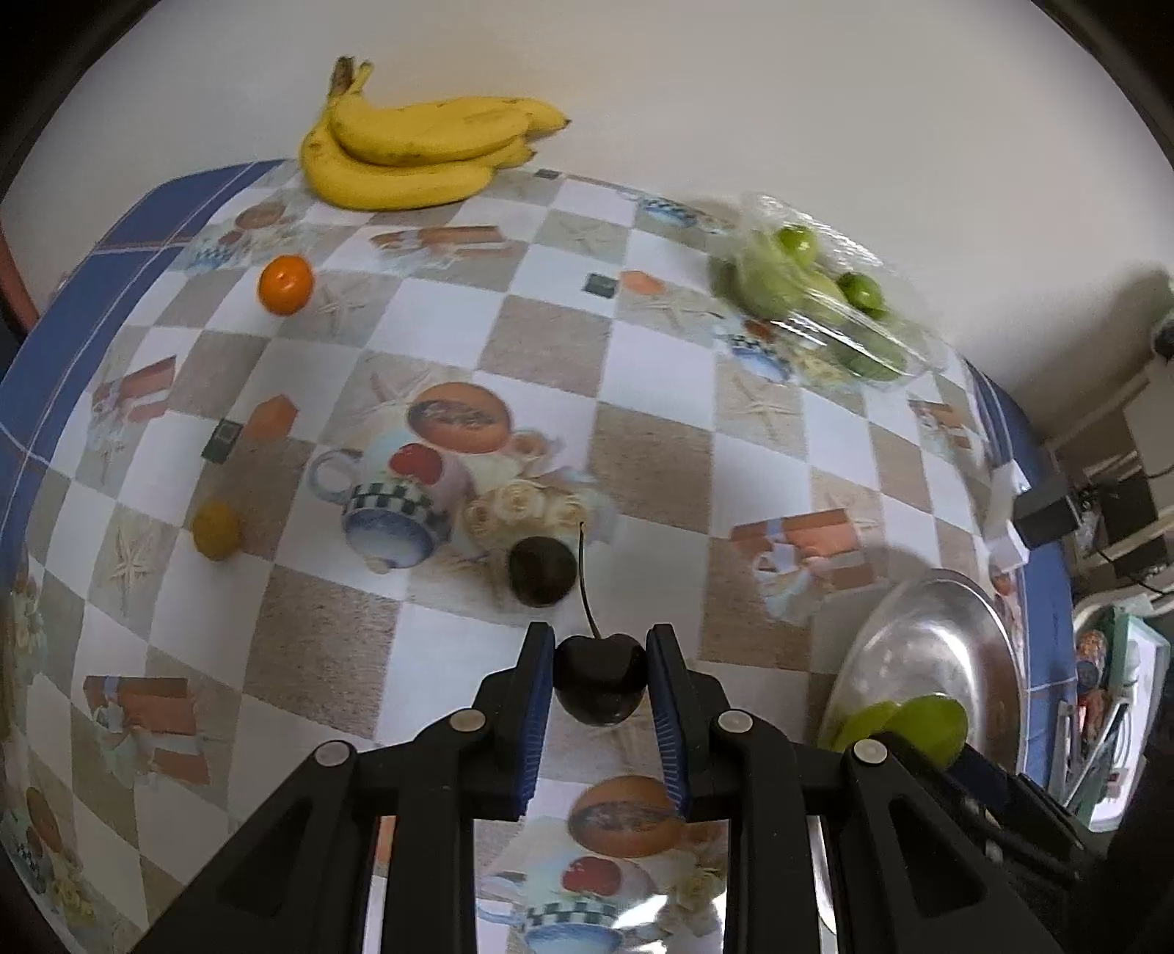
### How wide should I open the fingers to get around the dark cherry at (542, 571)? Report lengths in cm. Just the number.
2.8

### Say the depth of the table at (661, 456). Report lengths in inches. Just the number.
8.9

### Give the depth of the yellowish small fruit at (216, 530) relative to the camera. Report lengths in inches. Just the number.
5.7

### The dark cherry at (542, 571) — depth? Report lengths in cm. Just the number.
17.1

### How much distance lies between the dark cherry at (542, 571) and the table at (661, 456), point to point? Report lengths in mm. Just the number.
93

